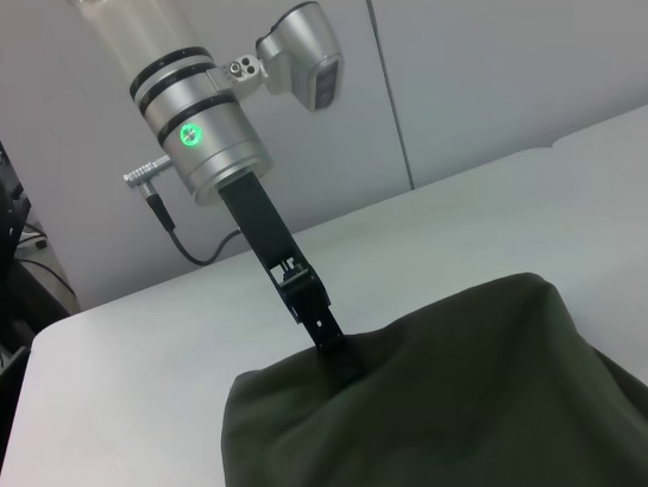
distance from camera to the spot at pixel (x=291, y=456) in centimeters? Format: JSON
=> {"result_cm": 44.4}
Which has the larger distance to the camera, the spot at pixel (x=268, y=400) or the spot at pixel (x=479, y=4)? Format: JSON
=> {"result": "spot at pixel (x=479, y=4)"}
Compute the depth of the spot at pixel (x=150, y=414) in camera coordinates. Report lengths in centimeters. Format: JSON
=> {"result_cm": 55.8}
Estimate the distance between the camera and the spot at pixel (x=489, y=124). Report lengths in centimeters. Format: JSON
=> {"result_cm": 85.9}
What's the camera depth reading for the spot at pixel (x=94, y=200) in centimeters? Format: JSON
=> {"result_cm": 79.5}
